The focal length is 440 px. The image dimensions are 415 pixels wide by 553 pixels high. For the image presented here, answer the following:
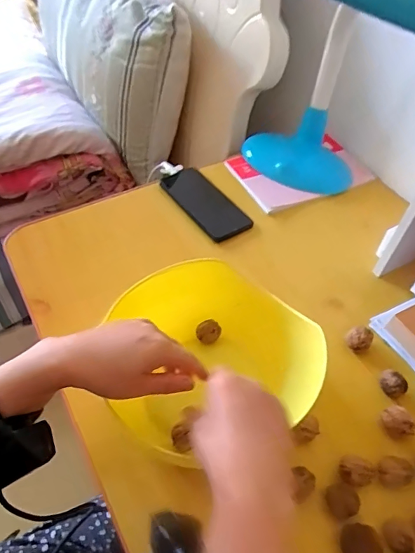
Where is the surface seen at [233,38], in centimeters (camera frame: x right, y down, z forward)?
(4.1, -40.0, 78.0)

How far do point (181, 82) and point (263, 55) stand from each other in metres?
0.183

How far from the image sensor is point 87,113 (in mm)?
920

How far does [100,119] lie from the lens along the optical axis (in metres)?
0.937

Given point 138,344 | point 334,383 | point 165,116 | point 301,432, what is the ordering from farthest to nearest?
1. point 165,116
2. point 334,383
3. point 301,432
4. point 138,344

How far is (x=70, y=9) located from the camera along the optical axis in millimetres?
923

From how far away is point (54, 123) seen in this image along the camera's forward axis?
2.859 feet

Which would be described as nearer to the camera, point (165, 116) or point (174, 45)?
point (174, 45)

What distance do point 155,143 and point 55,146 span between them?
19.4 centimetres

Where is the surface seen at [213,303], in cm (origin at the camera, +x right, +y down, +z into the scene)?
(0.6, 3.4, 52.4)

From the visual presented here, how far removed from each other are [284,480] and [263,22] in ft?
2.210

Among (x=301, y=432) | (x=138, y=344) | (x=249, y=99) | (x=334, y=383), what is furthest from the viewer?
(x=249, y=99)

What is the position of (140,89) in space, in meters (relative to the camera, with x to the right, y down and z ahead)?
(-0.125, -0.341, 0.824)

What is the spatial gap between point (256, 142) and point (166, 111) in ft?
0.656

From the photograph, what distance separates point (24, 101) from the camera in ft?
2.963

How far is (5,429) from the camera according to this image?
12.44 inches

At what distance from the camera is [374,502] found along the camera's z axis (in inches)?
17.24

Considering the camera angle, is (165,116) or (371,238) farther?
(165,116)

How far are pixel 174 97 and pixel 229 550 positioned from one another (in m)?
0.792

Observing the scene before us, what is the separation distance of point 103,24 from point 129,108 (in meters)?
0.145

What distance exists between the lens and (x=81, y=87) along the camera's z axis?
0.933 metres

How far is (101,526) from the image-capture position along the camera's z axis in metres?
0.551

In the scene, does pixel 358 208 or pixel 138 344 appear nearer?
pixel 138 344
